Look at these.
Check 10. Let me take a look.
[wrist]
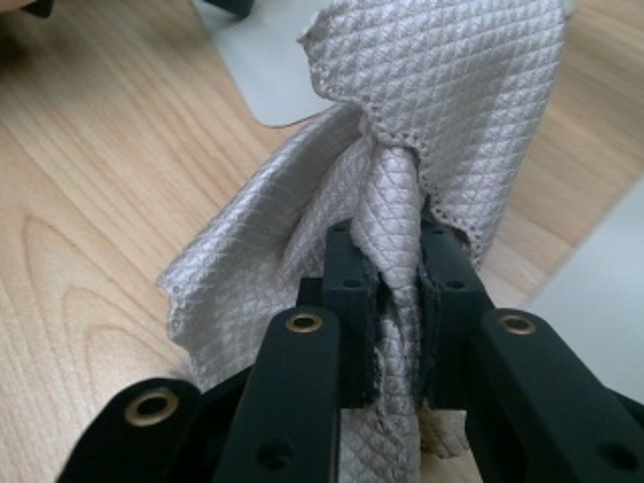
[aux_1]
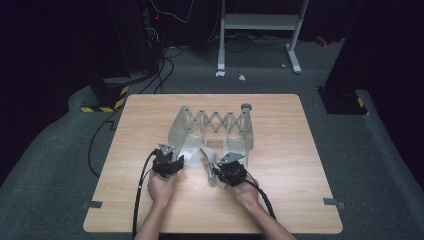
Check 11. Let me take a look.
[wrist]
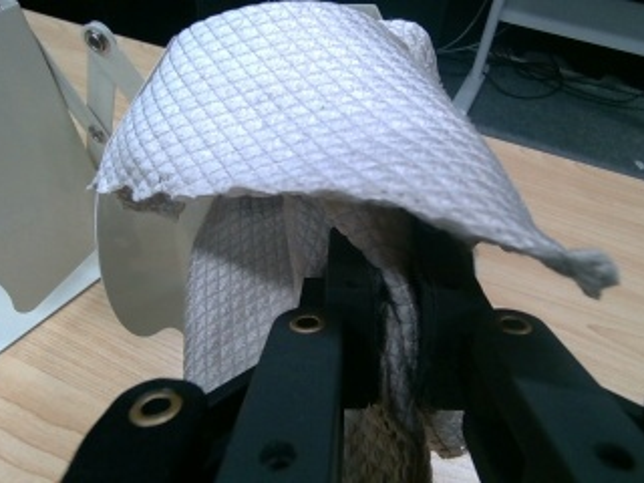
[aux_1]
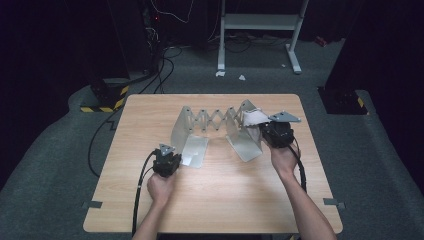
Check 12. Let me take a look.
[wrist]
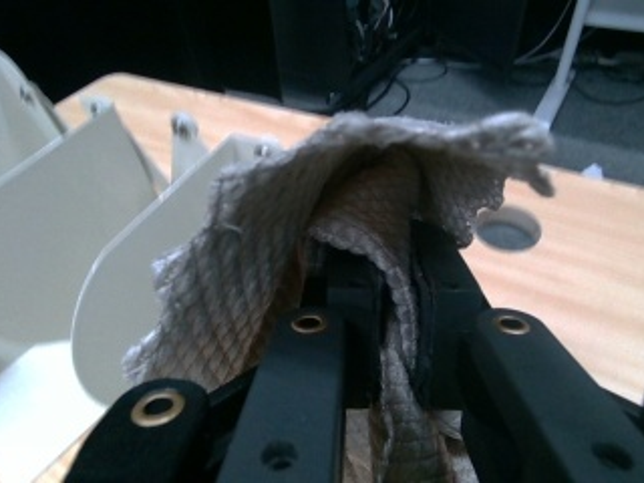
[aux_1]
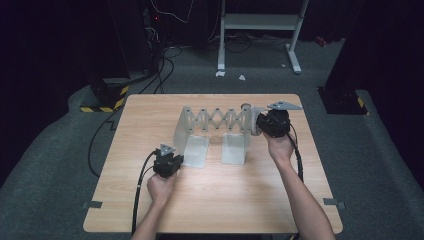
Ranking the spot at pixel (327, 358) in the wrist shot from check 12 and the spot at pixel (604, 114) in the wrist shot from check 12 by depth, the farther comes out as the spot at pixel (604, 114) in the wrist shot from check 12.
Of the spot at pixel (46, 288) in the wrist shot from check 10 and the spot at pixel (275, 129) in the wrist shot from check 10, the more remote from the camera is the spot at pixel (275, 129) in the wrist shot from check 10.
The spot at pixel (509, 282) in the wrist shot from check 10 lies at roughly 12 centimetres from the camera.
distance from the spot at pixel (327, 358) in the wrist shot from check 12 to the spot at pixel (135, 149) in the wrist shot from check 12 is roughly 20 centimetres
